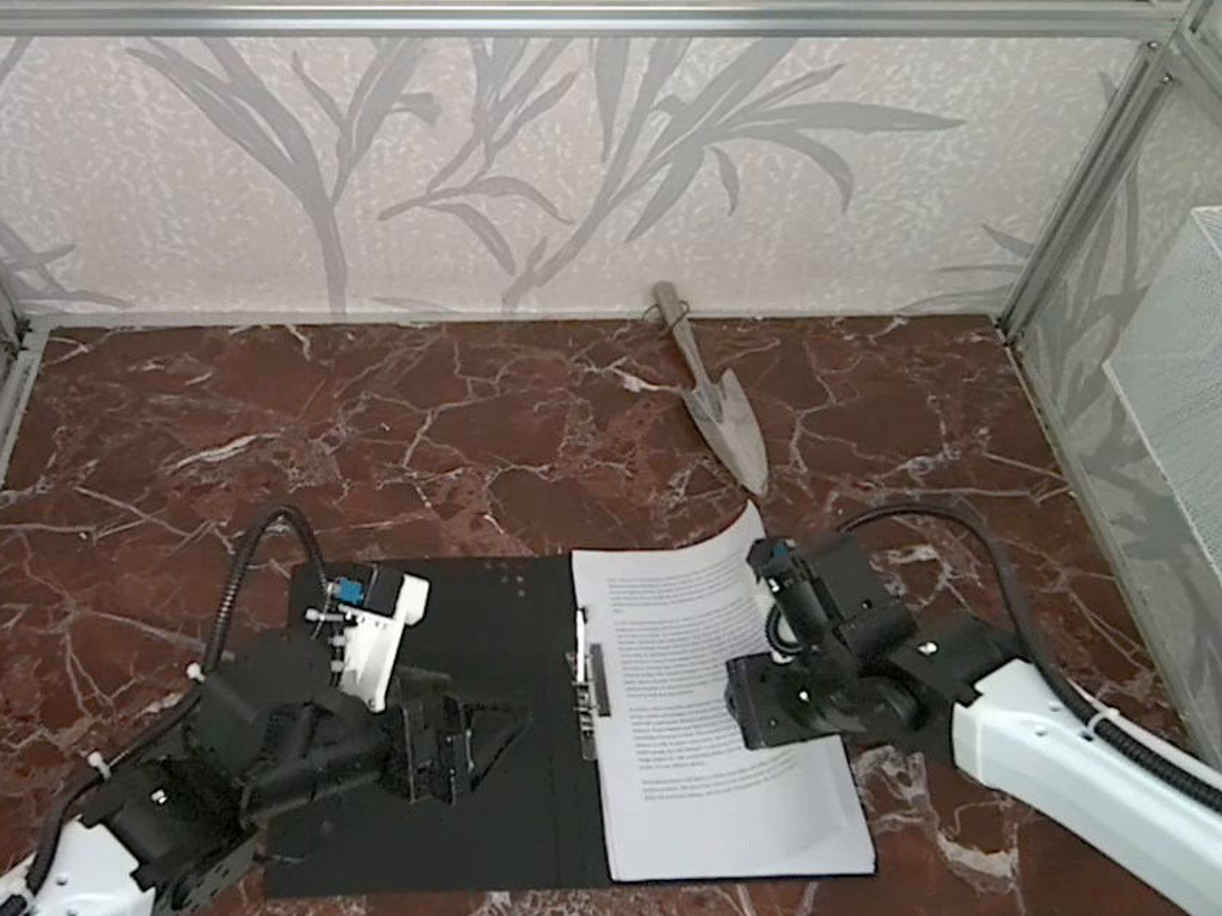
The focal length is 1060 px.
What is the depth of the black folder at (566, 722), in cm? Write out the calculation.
Opposite edges: (562, 556), (571, 889)
Actual size ≈ 30.2 cm
Size in pixels = √((571 − 562)² + (889 − 556)²) = 333 px
Distance = focal length × actual size ÷ size in pixels = 1060 × 30.2 ÷ 333 = 96.1 cm
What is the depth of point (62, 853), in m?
0.555
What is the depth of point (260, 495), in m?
1.083
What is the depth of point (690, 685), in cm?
94.2
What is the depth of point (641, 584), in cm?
101.2
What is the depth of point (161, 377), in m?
1.195
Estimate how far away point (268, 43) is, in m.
1.010
